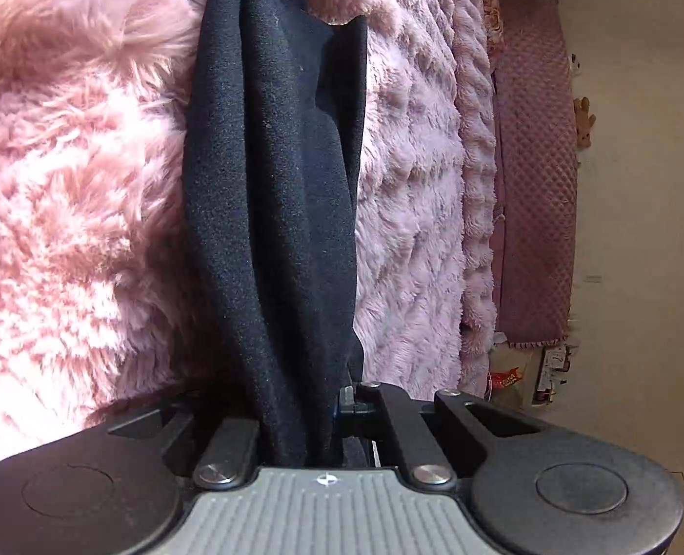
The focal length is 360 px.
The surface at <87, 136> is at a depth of 6 cm.
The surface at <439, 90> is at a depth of 40 cm.
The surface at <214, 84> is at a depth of 8 cm.
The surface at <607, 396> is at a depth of 198 cm.
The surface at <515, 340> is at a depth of 193 cm.
